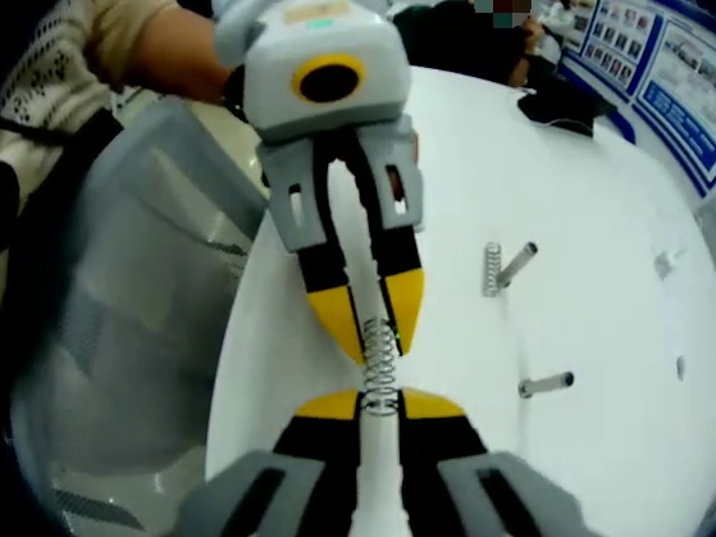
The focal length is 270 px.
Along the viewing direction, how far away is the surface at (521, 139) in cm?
about 35.7 centimeters
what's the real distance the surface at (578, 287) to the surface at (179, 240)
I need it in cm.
about 41.9 centimeters
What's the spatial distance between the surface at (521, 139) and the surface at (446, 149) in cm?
about 17.0 centimeters
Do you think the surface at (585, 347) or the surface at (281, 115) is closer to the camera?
the surface at (281, 115)
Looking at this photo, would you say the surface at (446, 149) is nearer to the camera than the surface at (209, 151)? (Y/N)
N
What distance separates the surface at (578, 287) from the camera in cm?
about 22.1 centimeters
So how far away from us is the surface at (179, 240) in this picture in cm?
about 22.6 centimeters
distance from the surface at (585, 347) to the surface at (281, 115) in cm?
about 31.0 centimeters
